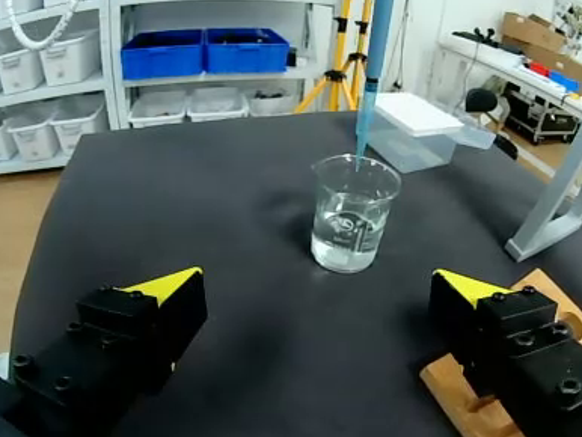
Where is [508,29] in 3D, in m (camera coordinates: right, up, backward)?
(2.098, 1.740, -2.120)

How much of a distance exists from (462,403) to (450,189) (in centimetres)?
28.3

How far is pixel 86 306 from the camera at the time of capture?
7.6 cm

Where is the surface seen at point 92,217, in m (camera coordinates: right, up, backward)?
(-0.210, -0.008, -0.291)

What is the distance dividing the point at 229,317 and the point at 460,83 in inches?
119.55

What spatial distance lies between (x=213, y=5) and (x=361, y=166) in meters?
1.96

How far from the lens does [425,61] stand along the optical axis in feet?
7.54

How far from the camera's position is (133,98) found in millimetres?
1560

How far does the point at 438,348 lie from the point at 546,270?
0.17 meters

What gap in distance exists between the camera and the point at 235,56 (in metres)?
1.37

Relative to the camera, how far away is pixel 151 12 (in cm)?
154.4

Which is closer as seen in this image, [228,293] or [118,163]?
[228,293]

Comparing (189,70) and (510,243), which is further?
(189,70)

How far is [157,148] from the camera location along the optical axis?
1.334ft

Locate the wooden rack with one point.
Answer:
(484, 422)

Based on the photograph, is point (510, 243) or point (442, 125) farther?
point (442, 125)

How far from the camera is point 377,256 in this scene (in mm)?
283

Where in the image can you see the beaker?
(352, 211)

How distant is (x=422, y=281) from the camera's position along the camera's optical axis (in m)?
0.26
